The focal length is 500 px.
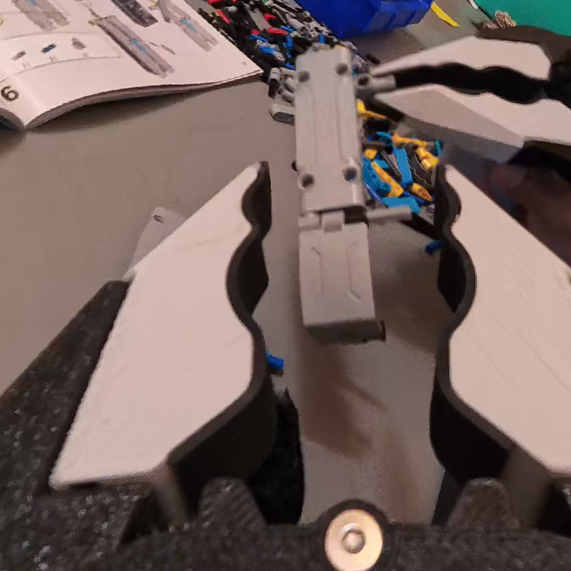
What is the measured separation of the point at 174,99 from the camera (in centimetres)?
29.0

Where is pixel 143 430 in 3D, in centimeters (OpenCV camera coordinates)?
(-1.7, 1.8, 7.3)

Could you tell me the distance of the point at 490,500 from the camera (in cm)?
5.9

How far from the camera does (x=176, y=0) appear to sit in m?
0.353

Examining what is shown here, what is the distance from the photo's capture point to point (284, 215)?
0.922 feet

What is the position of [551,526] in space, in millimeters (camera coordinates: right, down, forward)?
(35, 31, 66)

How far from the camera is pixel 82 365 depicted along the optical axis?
0.083 m

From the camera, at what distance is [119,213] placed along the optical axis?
226 mm

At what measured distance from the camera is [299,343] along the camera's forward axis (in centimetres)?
23.4

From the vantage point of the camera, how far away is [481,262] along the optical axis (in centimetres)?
9.2

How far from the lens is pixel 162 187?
24.7 cm
